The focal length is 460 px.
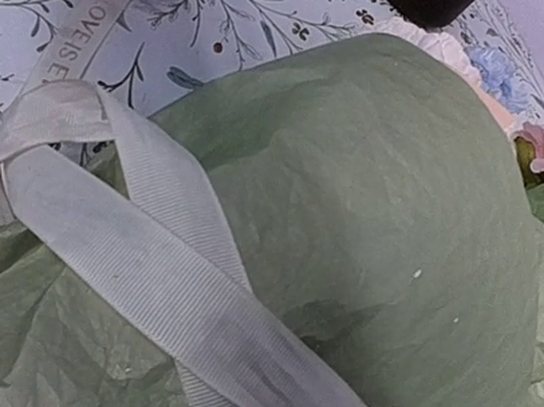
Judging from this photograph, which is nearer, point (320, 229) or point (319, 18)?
point (320, 229)

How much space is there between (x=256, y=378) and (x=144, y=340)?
28mm

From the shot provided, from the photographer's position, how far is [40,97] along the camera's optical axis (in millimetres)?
135

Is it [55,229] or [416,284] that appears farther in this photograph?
[416,284]

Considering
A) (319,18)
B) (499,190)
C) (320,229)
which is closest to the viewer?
(320,229)

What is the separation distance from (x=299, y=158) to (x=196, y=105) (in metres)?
0.05

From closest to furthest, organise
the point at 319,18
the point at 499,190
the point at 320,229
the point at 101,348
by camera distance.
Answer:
1. the point at 101,348
2. the point at 320,229
3. the point at 499,190
4. the point at 319,18

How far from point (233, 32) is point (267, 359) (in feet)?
0.69

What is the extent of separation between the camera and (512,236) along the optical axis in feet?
0.50

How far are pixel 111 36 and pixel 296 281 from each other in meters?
0.17

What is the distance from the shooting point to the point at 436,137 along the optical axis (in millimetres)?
149

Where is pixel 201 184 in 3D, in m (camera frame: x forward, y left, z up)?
(0.124, 0.019, 0.005)

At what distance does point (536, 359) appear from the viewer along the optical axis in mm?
164

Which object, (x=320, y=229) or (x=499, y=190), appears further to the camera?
(x=499, y=190)

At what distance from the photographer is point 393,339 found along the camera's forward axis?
12.5 cm

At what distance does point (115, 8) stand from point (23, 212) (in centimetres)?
16.0

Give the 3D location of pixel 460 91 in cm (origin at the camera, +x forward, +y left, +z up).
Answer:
(16.2, -7.2, 4.4)

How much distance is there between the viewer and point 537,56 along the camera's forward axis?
50.8 cm

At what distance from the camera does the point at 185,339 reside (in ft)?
0.33

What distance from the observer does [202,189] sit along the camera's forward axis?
0.405ft

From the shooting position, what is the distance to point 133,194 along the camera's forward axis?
0.382 ft

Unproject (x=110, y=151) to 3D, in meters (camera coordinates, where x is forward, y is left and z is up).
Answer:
(0.128, 0.047, 0.015)

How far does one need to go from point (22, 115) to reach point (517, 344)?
0.649ft
